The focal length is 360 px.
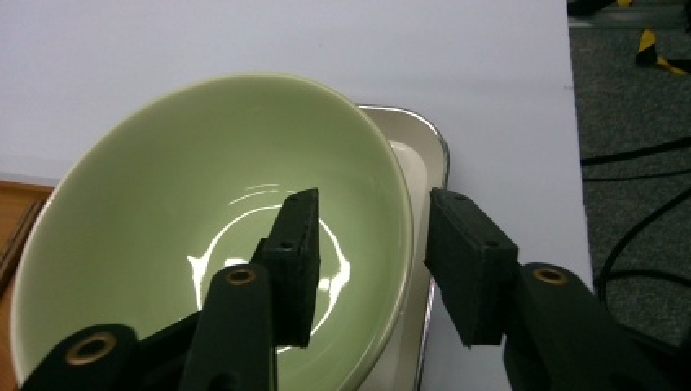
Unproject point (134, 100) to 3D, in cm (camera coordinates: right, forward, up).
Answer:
(-14.0, 23.4, 6.3)

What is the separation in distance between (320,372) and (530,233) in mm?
105

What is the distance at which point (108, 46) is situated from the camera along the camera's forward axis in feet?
0.87

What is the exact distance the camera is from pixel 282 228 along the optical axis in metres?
0.08

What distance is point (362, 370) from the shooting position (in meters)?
0.08

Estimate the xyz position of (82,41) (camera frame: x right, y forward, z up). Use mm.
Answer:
(-205, 274, 120)

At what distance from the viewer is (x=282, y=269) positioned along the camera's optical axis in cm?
7.0

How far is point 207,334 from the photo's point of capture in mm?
53

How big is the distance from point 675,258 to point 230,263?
2.949 feet

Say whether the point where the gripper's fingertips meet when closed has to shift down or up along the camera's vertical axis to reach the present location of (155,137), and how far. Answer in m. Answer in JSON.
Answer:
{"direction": "up", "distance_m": 0.028}

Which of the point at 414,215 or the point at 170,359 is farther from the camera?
the point at 414,215

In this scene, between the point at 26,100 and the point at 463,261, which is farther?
the point at 26,100

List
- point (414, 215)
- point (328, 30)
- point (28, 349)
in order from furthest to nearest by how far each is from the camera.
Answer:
1. point (328, 30)
2. point (414, 215)
3. point (28, 349)

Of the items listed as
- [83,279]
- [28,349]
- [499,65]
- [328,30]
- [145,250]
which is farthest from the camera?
[328,30]

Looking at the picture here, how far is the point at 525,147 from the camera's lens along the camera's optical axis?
0.567 ft

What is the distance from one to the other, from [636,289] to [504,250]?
842 millimetres

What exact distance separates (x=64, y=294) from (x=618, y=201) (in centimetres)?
94.8

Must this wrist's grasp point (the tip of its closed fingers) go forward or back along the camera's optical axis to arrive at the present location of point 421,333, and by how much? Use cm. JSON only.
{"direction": "forward", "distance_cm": 2.0}

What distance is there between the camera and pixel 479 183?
0.553ft

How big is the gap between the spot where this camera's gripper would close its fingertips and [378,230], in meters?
0.01

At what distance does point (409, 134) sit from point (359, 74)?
59 millimetres

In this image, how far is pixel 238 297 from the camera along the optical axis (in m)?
0.06

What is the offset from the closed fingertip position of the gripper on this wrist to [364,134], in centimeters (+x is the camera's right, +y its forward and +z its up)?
(-0.2, 0.2, 2.6)

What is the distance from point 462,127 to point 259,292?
152mm

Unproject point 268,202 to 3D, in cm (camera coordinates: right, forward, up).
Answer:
(-3.4, 16.0, -0.3)

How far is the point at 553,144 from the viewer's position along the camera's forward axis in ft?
0.56

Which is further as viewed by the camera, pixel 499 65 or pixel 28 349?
pixel 499 65
